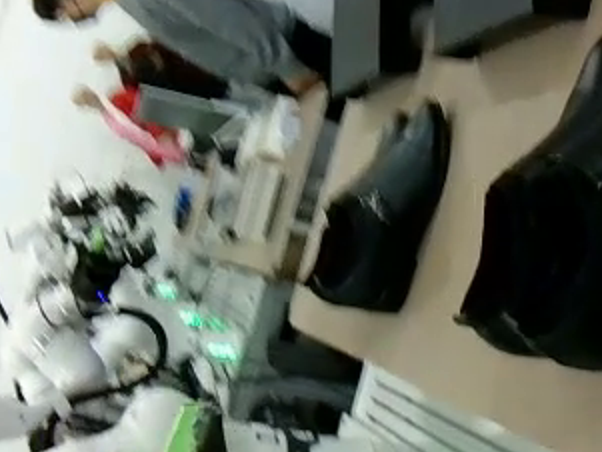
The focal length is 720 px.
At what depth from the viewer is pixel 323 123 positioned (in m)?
2.136

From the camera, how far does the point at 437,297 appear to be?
0.774 metres

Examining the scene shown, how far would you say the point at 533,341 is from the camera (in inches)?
17.43

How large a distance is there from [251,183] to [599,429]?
2043 mm

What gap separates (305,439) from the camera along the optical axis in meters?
1.074

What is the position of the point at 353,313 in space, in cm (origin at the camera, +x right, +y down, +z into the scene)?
(7.0, 11.9, 98.9)

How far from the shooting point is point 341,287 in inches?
33.00

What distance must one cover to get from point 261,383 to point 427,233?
1.353 m

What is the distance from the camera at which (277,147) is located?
2.336 metres

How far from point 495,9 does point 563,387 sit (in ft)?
1.229

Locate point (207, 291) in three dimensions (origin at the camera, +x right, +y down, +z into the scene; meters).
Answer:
(-0.391, 0.266, 2.971)

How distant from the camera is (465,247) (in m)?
0.748

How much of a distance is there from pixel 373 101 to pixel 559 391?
0.745m

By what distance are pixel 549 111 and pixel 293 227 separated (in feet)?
4.946

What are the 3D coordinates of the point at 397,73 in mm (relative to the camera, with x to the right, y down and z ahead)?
(134, -218, 1010)

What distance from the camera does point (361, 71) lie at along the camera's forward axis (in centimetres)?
104.5

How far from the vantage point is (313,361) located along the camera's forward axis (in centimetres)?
217.1

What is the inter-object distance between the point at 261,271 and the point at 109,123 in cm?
295.1
